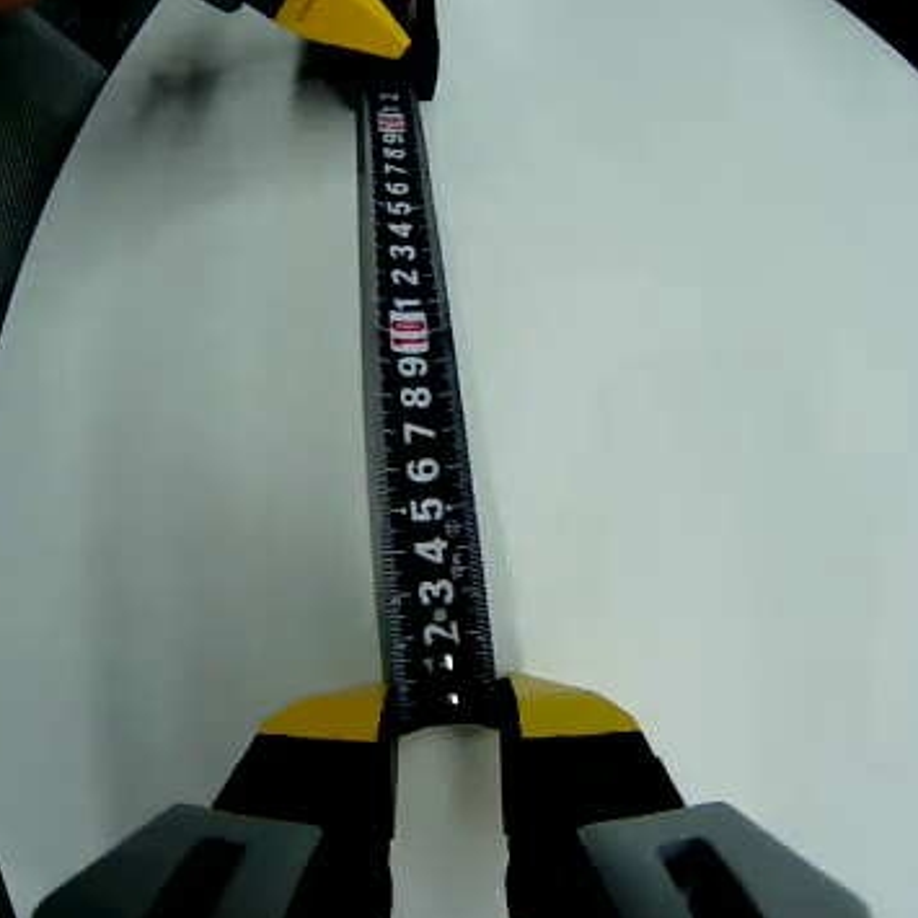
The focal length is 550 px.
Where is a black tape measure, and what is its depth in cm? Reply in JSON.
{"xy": [430, 572], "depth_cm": 12.4}
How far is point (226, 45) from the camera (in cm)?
24.9
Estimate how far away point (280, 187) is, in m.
0.192
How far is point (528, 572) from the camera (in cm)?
13.4
